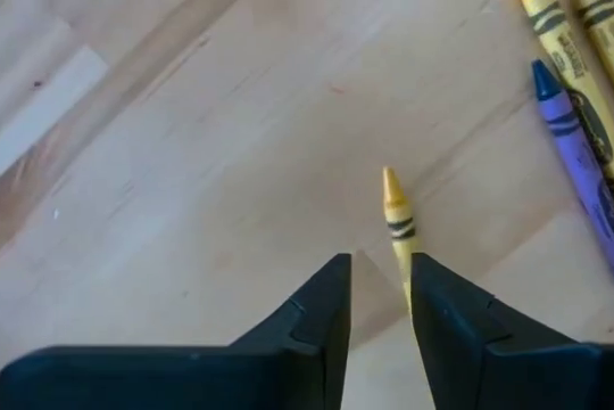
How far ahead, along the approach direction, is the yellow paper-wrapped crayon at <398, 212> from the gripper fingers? Approx. 14 millimeters.
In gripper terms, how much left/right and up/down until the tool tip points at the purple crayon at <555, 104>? Go 55 millimeters right and 47 millimeters up.
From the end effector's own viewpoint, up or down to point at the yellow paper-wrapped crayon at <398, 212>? Up, as the camera sees it.
